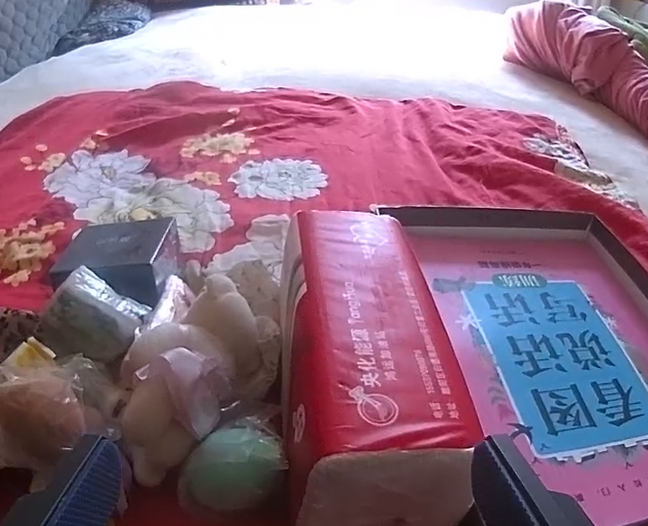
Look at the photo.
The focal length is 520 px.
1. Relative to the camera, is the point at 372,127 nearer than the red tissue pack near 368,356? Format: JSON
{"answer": false}
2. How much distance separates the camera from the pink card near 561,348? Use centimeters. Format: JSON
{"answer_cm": 34.1}
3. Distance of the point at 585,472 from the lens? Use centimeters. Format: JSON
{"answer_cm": 25.5}
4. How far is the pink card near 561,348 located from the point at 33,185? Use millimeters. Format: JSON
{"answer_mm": 560}
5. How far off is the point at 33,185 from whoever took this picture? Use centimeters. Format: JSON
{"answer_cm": 53.0}
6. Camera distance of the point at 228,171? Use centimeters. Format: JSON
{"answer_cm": 56.0}
